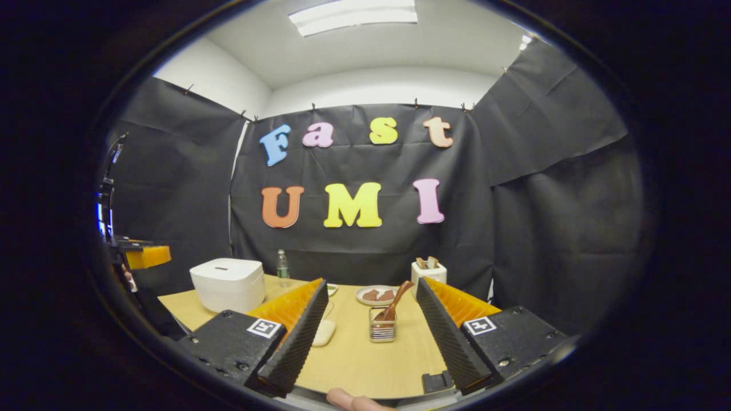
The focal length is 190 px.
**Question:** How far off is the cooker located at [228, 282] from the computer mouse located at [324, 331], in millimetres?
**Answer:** approx. 338 millimetres

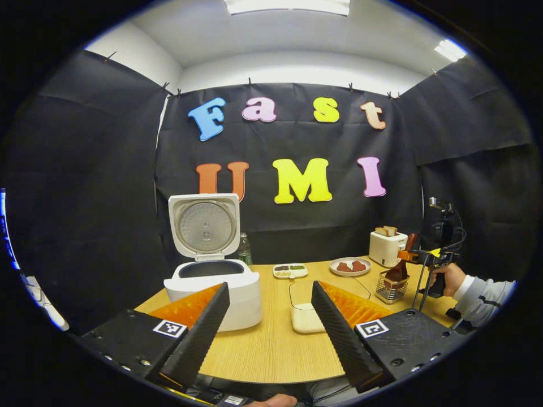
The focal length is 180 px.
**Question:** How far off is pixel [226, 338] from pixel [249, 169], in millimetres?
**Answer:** approx. 931 millimetres

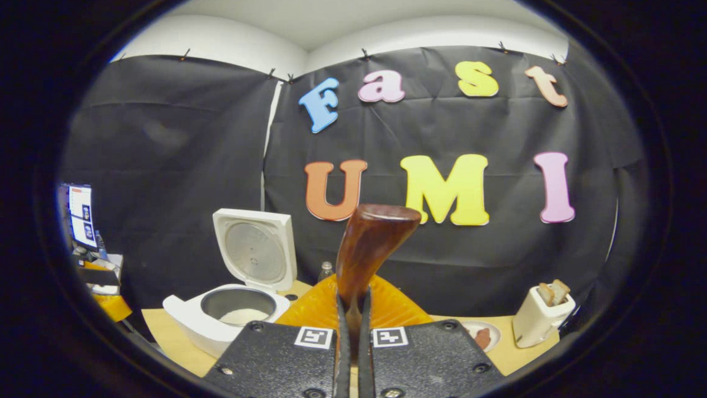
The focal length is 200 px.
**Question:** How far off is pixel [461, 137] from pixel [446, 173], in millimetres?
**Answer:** approx. 187 millimetres

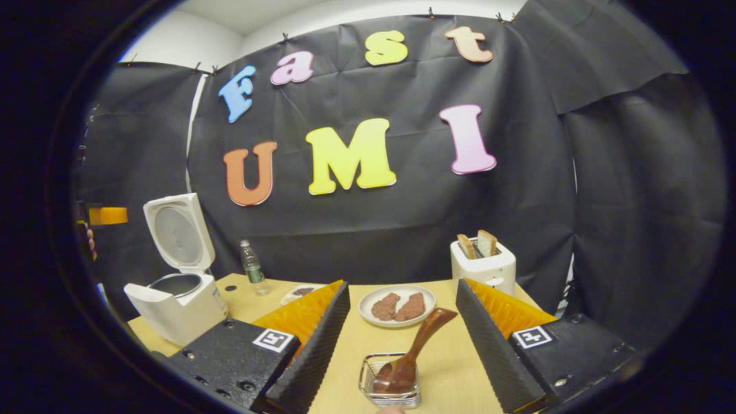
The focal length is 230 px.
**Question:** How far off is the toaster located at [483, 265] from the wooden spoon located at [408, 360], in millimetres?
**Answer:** approx. 266 millimetres

